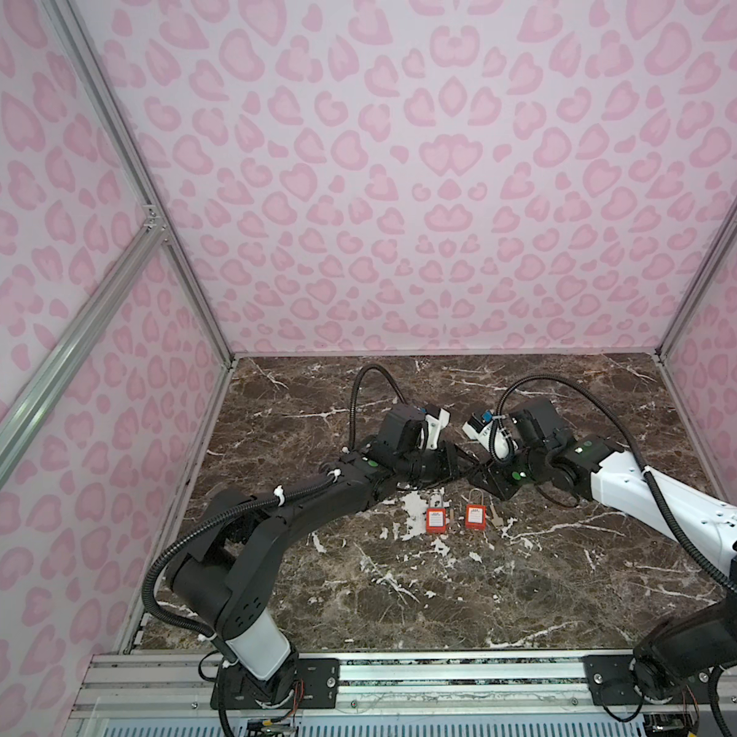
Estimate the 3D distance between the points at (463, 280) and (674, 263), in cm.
49.0
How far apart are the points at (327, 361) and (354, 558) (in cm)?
54.4
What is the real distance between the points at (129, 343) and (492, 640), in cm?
87.1
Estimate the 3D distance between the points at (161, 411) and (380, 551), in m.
0.560
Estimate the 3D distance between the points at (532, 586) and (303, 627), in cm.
41.8
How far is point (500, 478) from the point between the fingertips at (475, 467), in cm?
11.3
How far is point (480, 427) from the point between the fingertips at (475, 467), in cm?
13.1
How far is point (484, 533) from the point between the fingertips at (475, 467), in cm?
15.7
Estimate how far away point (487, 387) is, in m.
1.154
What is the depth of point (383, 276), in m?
1.087
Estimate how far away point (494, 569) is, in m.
0.871
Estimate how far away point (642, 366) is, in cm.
120.4
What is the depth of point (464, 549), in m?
0.894
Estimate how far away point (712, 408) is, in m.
1.088
